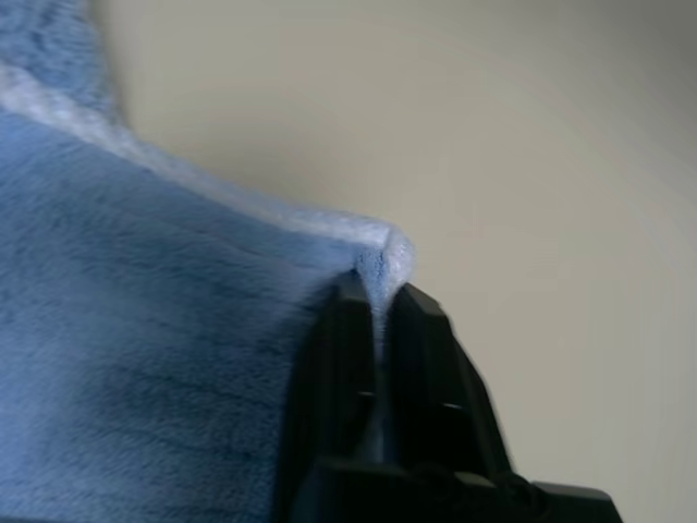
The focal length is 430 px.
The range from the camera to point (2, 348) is 4 in.
